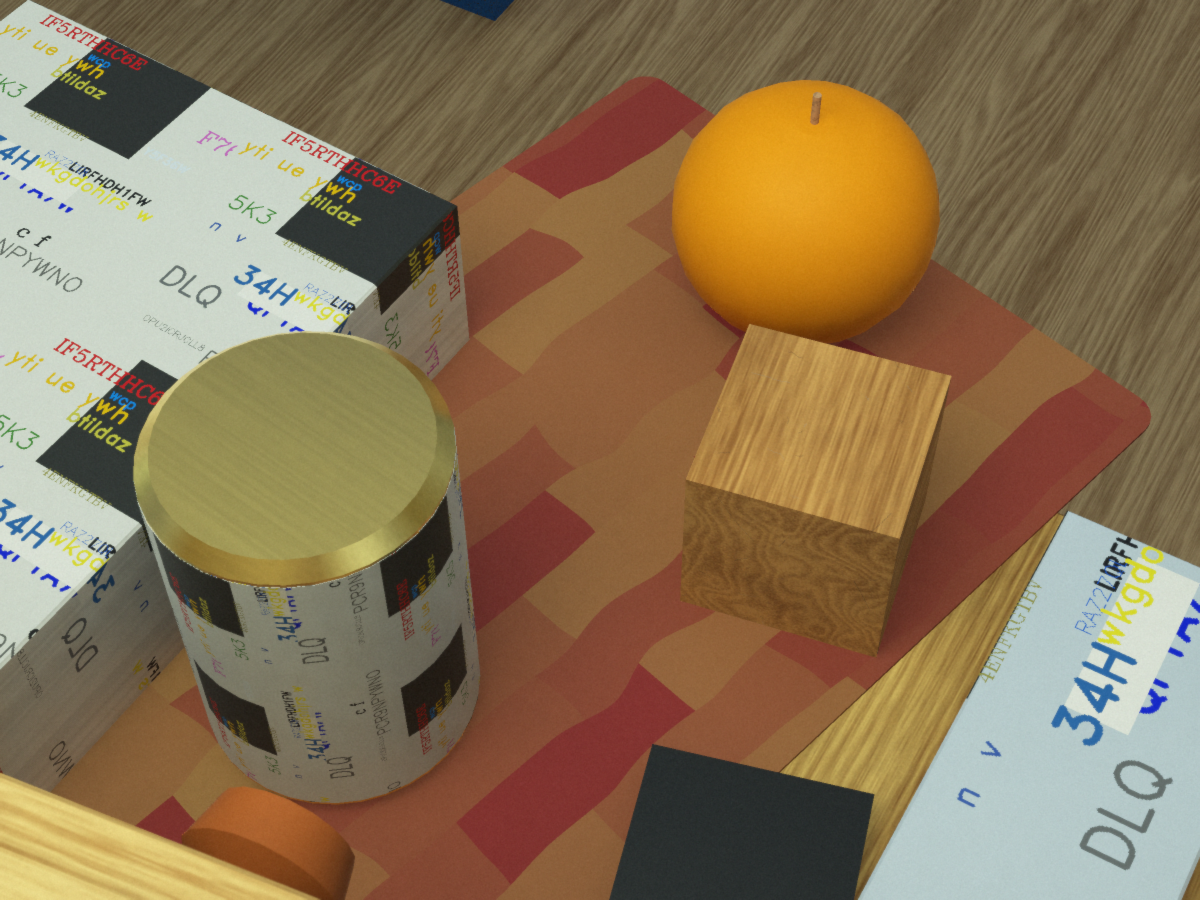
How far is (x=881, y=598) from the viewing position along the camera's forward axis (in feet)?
1.695

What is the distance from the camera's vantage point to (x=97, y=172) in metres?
0.572

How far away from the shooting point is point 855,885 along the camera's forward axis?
489mm

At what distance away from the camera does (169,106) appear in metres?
0.589

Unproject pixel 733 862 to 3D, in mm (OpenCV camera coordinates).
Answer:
(34, 104, 493)

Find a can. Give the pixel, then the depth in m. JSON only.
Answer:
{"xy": [316, 561], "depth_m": 0.428}

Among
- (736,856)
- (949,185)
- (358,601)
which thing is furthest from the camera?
(949,185)

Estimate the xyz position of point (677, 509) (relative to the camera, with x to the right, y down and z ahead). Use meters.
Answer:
(0.023, 0.017, 0.571)

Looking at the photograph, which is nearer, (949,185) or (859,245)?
(859,245)

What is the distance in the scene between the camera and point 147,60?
0.602 m

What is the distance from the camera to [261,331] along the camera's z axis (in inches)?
21.01

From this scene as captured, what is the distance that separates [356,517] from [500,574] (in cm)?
12.8

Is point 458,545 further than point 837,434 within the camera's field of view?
No

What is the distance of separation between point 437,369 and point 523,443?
0.038 metres

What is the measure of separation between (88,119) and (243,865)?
34.6cm

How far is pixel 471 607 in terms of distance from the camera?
50.0cm

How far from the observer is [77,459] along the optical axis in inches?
19.96

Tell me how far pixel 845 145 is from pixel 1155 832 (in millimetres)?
223
